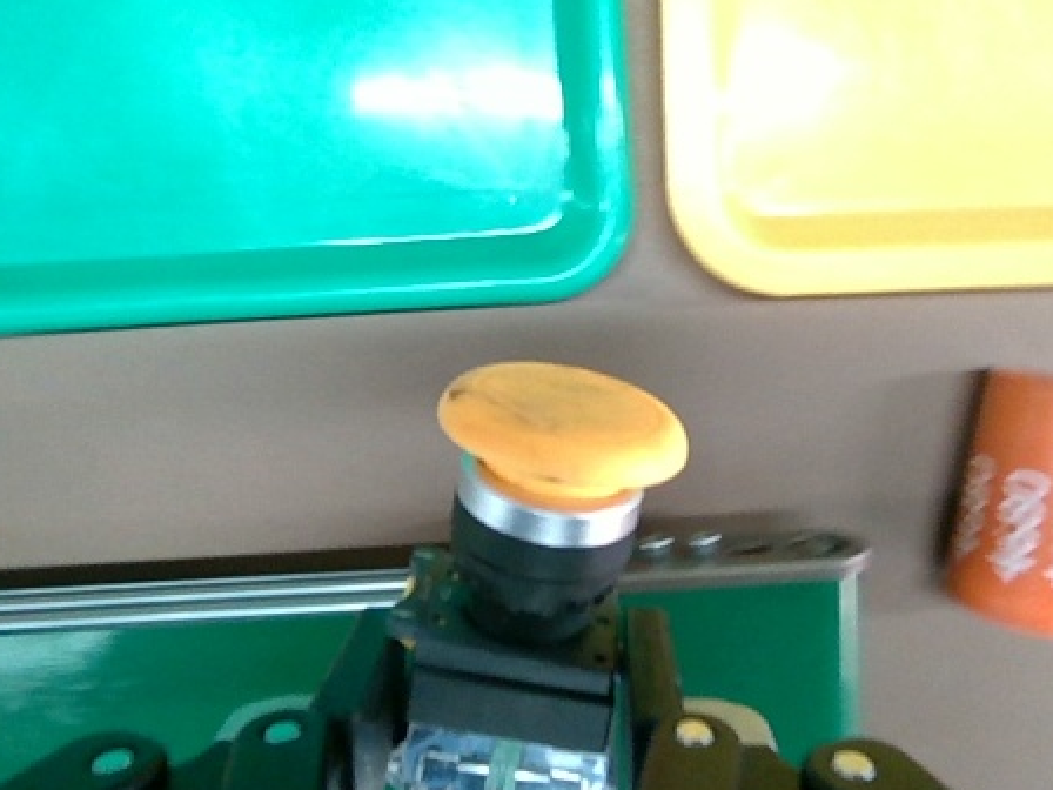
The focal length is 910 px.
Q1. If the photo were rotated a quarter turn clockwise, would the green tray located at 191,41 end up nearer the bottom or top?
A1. top

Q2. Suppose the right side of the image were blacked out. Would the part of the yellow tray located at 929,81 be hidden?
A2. yes

